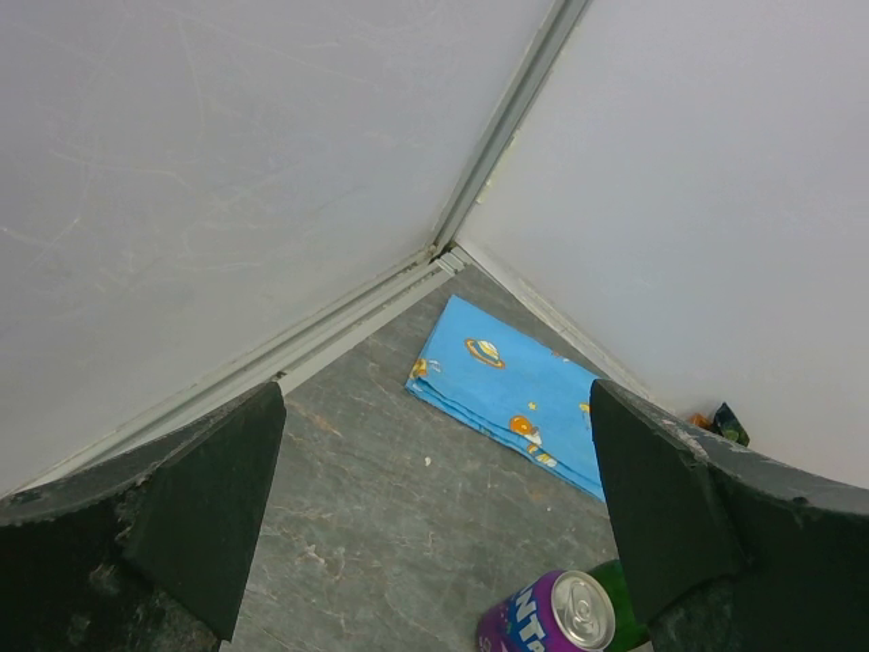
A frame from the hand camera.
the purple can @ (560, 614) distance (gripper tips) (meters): 0.299
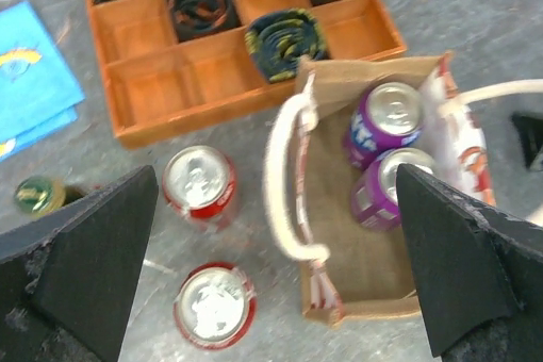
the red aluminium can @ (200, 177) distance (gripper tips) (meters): 0.218
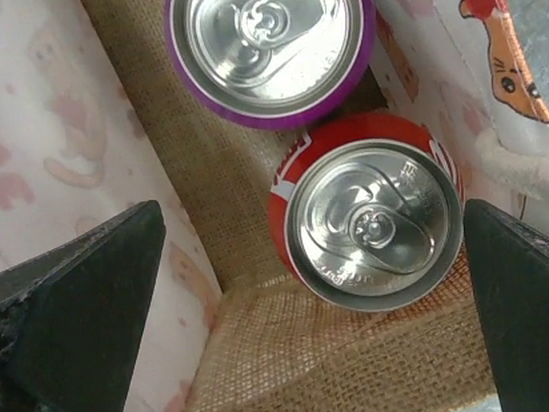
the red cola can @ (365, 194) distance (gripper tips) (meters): 0.017
